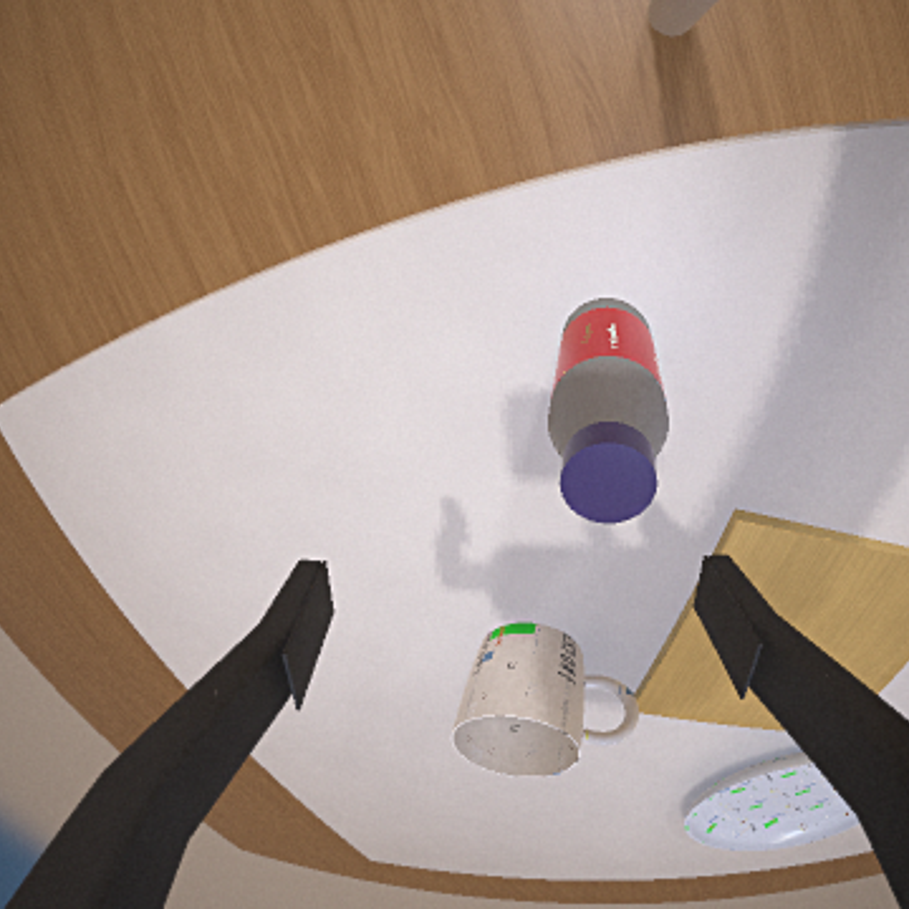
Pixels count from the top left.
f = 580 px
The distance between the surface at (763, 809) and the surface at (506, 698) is 41.2 cm.
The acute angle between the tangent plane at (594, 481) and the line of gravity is 90 degrees.
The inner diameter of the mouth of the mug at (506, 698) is 8.3 cm.
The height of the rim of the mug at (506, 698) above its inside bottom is 7.7 cm.
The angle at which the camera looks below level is 55 degrees.
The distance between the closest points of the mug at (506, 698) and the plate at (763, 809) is 17.5 cm.
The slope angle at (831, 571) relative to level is 0 degrees.
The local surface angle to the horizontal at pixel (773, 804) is 0 degrees.
